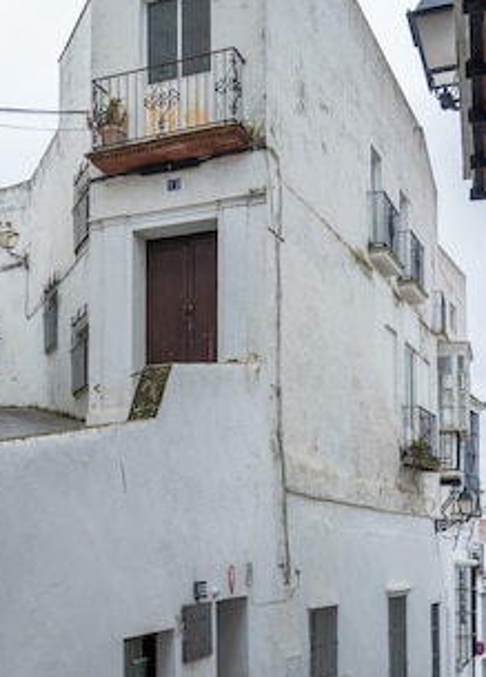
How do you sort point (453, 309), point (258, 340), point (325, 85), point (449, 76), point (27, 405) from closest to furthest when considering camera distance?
point (449, 76) → point (258, 340) → point (325, 85) → point (27, 405) → point (453, 309)

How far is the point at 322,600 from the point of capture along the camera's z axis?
525 inches

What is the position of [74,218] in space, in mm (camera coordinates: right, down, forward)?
(-2454, -1730, 16441)

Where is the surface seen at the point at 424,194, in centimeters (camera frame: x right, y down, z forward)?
(333, -262, 2136)

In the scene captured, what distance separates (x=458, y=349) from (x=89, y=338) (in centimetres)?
1006

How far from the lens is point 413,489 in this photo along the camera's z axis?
60.4ft

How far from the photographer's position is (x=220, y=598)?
33.6 ft

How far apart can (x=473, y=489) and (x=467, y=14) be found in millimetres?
18953

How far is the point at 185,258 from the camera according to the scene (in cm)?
1369

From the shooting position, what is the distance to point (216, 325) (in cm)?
1326

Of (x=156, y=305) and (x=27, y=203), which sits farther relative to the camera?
(x=27, y=203)

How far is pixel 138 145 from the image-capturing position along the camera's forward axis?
1346 centimetres

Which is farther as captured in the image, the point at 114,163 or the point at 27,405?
the point at 27,405

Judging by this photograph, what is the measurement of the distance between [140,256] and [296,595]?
4.58m

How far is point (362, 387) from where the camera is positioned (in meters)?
16.1

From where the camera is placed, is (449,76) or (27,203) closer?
(449,76)

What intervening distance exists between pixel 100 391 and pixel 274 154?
11.5 feet

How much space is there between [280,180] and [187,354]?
89.9 inches

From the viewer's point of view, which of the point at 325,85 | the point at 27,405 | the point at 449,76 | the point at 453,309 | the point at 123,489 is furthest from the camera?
the point at 453,309

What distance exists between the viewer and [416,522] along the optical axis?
1835 cm

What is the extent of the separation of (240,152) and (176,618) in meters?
6.03

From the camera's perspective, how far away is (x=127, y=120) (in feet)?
45.9

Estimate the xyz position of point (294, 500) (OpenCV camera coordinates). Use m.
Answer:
(0.57, 1.82, 12.57)
